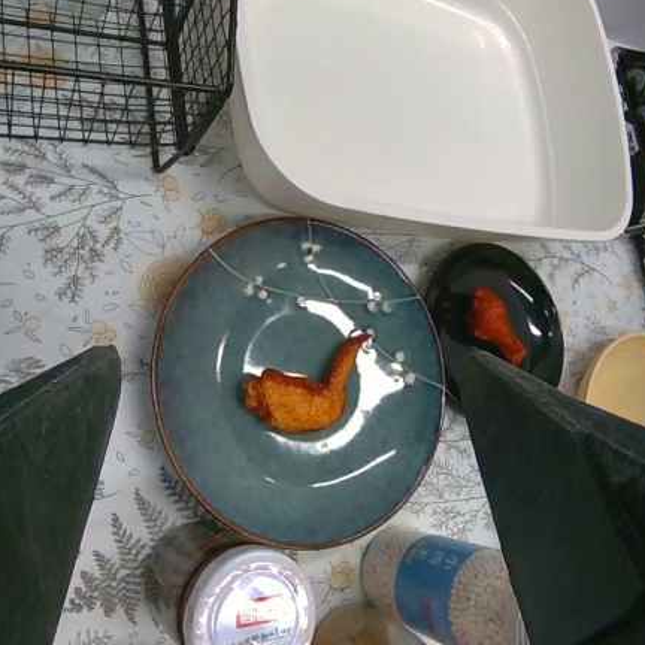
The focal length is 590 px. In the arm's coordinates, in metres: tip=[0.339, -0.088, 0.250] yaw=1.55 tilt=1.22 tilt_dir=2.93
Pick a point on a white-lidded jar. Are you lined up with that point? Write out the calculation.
White-lidded jar: pixel (253, 596)
Where the gripper would land if lowered straight down: (111, 420)
Offset right in the image ~ 0.052 m
Offset up in the image ~ -0.082 m
Image right, in the arm's axes = (cos(yaw), sin(yaw)) = (cos(1.55), sin(1.55)) = (0.021, 1.000)
Image up, in the arm's axes = (-sin(yaw), cos(yaw)) = (-1.000, 0.021)
Move = offset right * image right + offset up * image up = 0.052 * (0.021, 1.000) + (-0.082) * (-1.000, 0.021) = (0.083, 0.050) m
New position = tip + move = (0.339, -0.088) + (0.083, 0.050) = (0.422, -0.038) m
Length of the move = sqrt(0.083**2 + 0.050**2) = 0.097 m
Lined up (within 0.02 m)? 0.097 >= 0.02, so no
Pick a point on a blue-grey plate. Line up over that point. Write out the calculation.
Blue-grey plate: pixel (272, 297)
Where the gripper would land if lowered straight down: (111, 420)
Offset right in the image ~ 0.095 m
Offset up in the image ~ 0.084 m
Image right, in the arm's axes = (cos(yaw), sin(yaw)) = (cos(1.55), sin(1.55)) = (0.021, 1.000)
Image up, in the arm's axes = (-sin(yaw), cos(yaw)) = (-1.000, 0.021)
Move = offset right * image right + offset up * image up = 0.095 * (0.021, 1.000) + 0.084 * (-1.000, 0.021) = (-0.082, 0.097) m
New position = tip + move = (0.339, -0.088) + (-0.082, 0.097) = (0.257, 0.009) m
Length of the move = sqrt((-0.082)**2 + 0.097**2) = 0.127 m
Lined up before moving (within 0.02 m)? 0.127 >= 0.02, so no
